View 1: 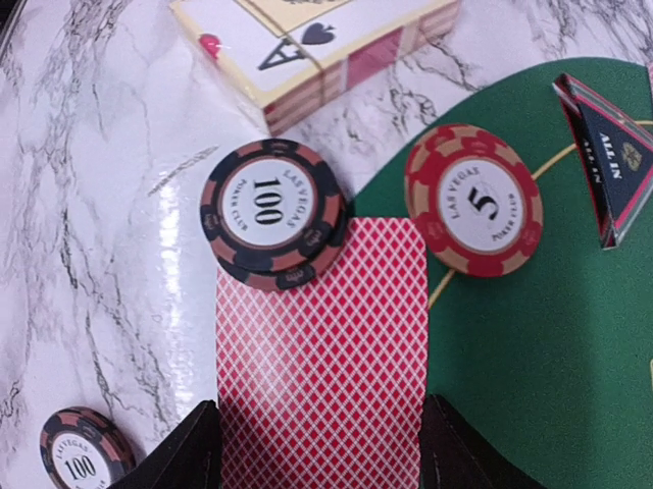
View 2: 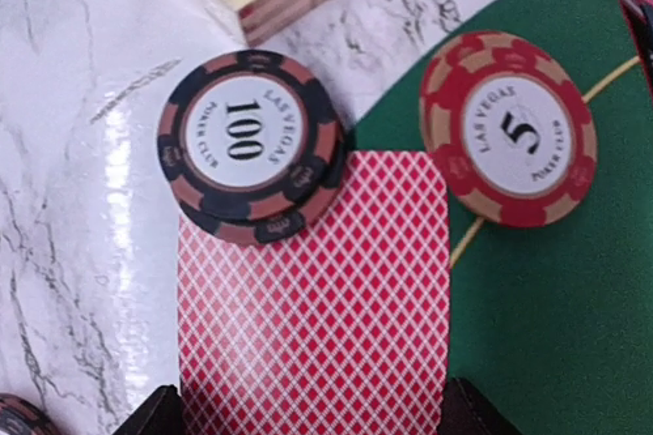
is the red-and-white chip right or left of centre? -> right
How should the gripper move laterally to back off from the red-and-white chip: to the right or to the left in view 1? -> left
